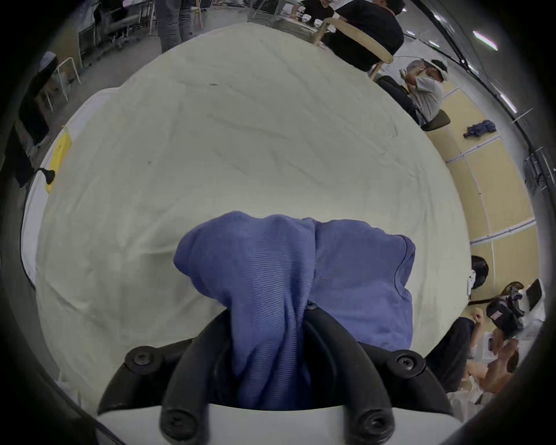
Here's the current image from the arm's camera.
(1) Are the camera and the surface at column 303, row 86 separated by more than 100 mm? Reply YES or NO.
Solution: YES
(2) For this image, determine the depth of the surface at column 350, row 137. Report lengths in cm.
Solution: It's roughly 22.5 cm from the lens.
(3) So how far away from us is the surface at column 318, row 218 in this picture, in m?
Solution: Depth: 0.156 m.
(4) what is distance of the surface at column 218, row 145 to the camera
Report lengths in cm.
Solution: It's about 13.6 cm away.
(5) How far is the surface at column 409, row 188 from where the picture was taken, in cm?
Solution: About 27.5 cm from the camera.
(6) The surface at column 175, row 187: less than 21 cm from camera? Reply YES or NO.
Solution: YES
